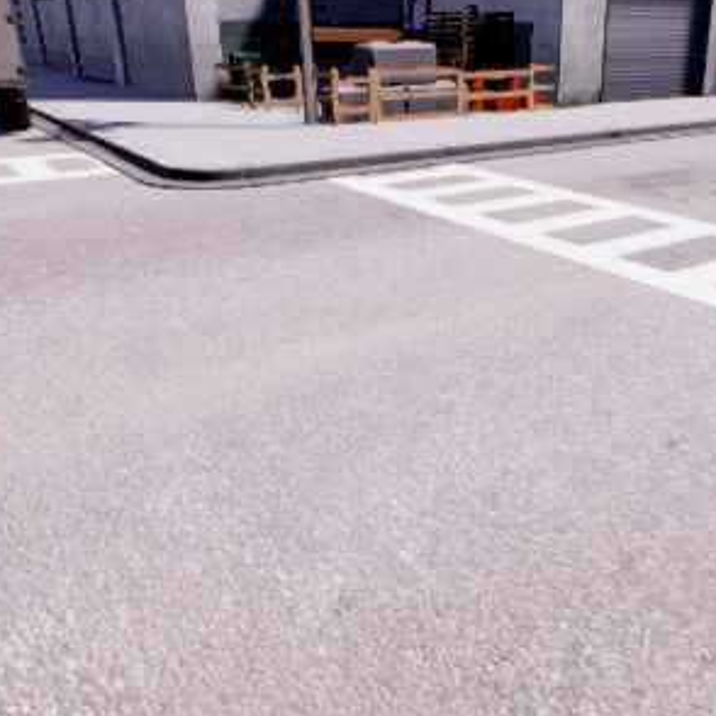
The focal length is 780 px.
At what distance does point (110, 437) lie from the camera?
5637 millimetres

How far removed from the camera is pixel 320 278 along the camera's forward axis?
8733mm

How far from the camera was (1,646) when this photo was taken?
3.85m

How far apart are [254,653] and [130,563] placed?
1.02 metres

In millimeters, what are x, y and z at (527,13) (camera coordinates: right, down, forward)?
(5174, -10405, 22737)

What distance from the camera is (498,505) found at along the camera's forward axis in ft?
14.9

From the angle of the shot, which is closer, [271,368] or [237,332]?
[271,368]

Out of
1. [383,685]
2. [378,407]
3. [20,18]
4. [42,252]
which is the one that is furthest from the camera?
[20,18]

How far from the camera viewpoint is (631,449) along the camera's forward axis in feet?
16.4

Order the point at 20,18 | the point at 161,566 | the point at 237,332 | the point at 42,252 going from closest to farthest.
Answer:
the point at 161,566 → the point at 237,332 → the point at 42,252 → the point at 20,18

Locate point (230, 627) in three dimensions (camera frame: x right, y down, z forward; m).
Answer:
(-0.57, 1.26, 3.82)

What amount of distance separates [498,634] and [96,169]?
1413cm

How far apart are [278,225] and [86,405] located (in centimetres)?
551

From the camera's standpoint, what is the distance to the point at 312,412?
5775 mm

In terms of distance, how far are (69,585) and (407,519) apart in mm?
1747

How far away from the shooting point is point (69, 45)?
3856 centimetres

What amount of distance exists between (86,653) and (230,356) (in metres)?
3.36

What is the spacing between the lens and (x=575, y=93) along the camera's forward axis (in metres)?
22.5

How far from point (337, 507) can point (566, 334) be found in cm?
320

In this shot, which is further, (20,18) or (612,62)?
(20,18)

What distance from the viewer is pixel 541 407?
561 centimetres

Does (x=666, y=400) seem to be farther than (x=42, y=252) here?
No

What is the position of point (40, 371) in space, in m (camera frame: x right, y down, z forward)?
(-2.49, 0.10, 6.75)
